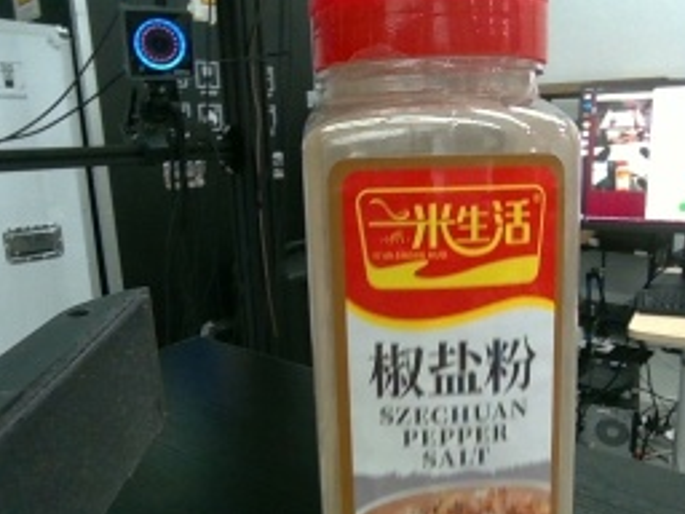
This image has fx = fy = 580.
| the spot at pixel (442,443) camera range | 0.139 m |
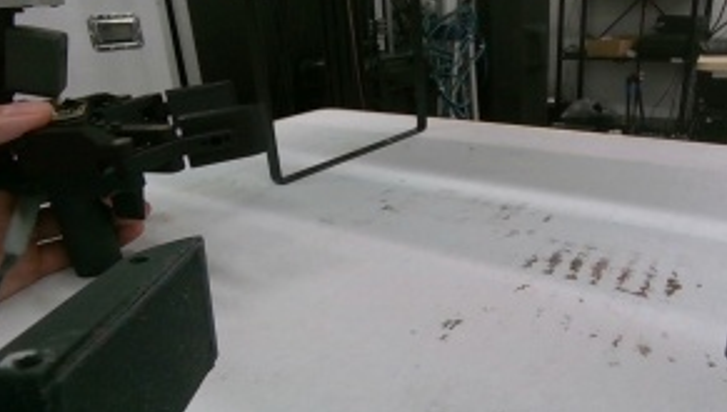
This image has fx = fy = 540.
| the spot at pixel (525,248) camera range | 0.285 m |
